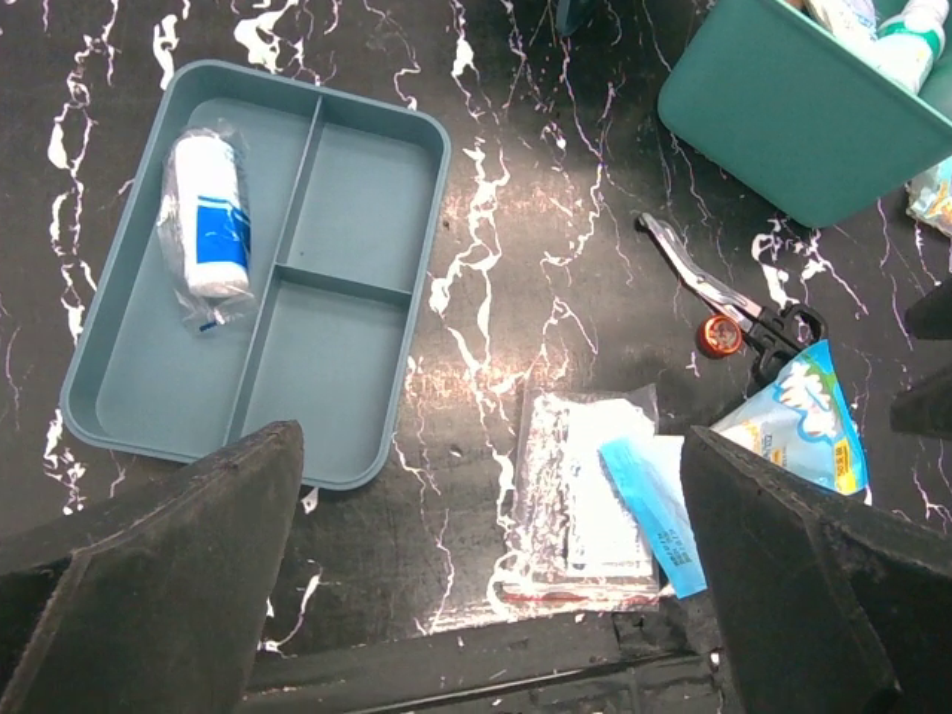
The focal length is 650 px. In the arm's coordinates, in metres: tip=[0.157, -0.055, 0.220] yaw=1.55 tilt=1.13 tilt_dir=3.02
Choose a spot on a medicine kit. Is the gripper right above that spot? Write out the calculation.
Medicine kit: at (832, 119)
Spot straight below the gripper: (419, 487)
Offset right in the picture ≈ 0.211 m
Offset up in the picture ≈ 0.192 m
Picture right, in the arm's axes = (cos(yaw), sin(yaw)) = (cos(1.55), sin(1.55)) = (0.021, 1.000)
Picture up, in the arm's axes = (-sin(yaw), cos(yaw)) = (-1.000, 0.021)
Move = offset right × picture right + offset up × picture up = 0.211 × (0.021, 1.000) + 0.192 × (-1.000, 0.021) = (-0.188, 0.215) m
Target = tip + move = (0.157, -0.055) + (-0.188, 0.215) = (-0.031, 0.160) m
Distance to move = √((-0.188)² + 0.215²) = 0.286 m
Lined up (within 0.02 m)? 0.286 ≥ 0.02, so no
